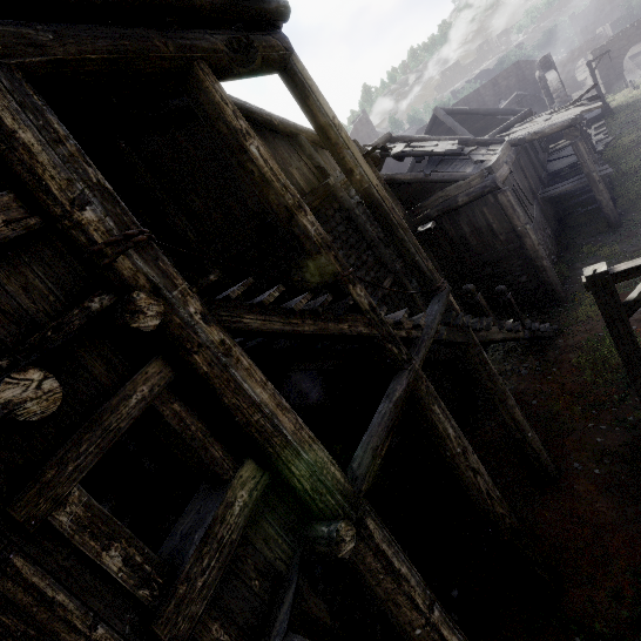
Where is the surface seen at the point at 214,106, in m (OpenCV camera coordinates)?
(-1.25, -2.51, 4.36)

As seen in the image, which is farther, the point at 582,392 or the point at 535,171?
the point at 535,171

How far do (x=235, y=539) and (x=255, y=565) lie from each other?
1.16 ft

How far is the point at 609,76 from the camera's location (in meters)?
44.0

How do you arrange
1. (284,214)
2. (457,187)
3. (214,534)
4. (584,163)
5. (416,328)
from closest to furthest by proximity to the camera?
(214,534), (284,214), (416,328), (457,187), (584,163)

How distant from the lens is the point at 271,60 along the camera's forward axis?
546cm

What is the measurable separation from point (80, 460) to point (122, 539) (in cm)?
61

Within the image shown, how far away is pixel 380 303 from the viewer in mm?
9663

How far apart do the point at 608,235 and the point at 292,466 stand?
1820 cm

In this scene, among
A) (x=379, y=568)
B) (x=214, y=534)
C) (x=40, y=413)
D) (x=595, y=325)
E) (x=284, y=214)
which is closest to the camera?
(x=40, y=413)

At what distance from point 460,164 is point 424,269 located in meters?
9.54

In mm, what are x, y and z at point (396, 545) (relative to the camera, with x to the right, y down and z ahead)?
(815, 2438, 4100)

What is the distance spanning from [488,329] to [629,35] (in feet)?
181

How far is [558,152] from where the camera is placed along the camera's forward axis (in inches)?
913

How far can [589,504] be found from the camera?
25.1 feet

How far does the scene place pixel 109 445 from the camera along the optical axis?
2.64 m

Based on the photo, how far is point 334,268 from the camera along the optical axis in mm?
4997

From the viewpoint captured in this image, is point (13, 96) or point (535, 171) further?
point (535, 171)

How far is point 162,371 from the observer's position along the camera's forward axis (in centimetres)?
309

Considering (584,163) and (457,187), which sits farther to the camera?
(584,163)

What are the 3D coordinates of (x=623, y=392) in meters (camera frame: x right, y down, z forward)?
(7.41, 1.76, 9.36)

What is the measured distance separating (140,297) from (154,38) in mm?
2893

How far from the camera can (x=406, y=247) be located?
22.5ft
